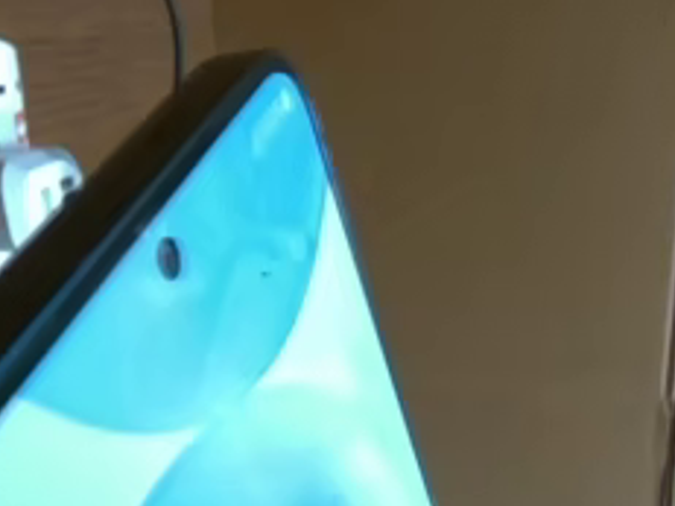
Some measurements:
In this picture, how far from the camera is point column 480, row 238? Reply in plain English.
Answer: The distance from the camera to point column 480, row 238 comes out to 0.894 m.
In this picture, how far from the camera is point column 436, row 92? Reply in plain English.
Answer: The distance from the camera to point column 436, row 92 comes out to 0.871 m.
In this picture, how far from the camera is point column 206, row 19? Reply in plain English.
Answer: The distance from the camera to point column 206, row 19 comes out to 0.883 m.
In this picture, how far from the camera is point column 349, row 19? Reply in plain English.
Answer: The distance from the camera to point column 349, row 19 comes out to 0.875 m.
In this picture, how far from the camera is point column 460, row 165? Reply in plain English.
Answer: The distance from the camera to point column 460, row 165 comes out to 0.882 m.
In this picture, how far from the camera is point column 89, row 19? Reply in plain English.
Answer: The distance from the camera to point column 89, row 19 comes out to 0.686 m.
